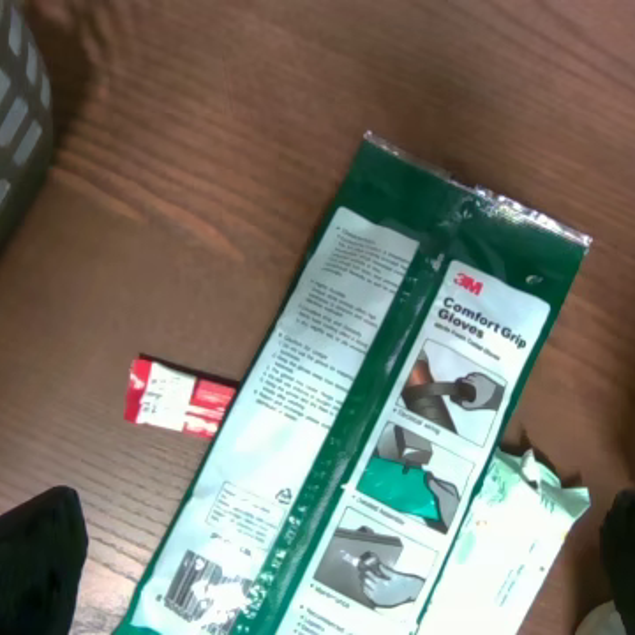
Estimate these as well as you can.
**Question:** What length does the small red packet at column 180, row 397 have (centimetres)? Answer in a sentence.
**Answer:** I make the small red packet at column 180, row 397 about 5.3 centimeters.

**Question:** For a 2 centimeters opening, is the small red packet at column 180, row 397 narrow enough?
**Answer:** no

**Question:** What is the true 3D distance from the small red packet at column 180, row 397 to the green glove package at column 306, row 549 (centimetres)? Answer in a sentence.
**Answer:** That's roughly 10.1 centimeters.

